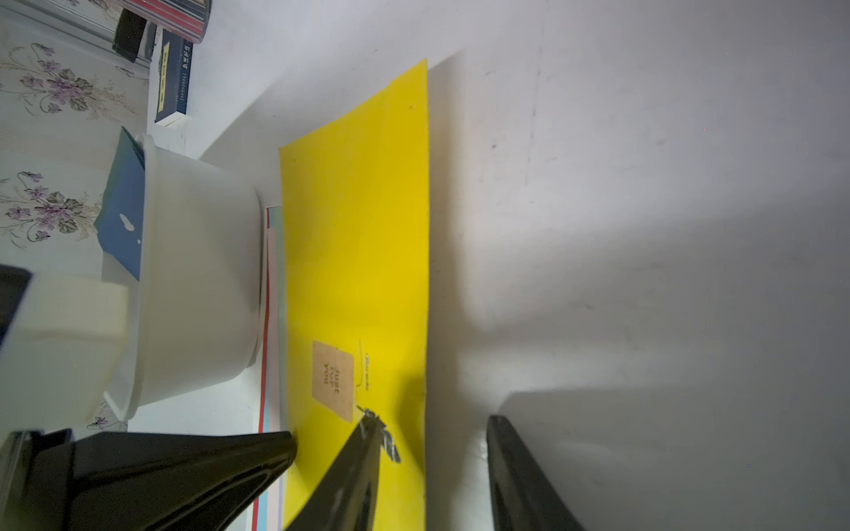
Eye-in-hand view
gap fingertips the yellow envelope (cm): 10.1
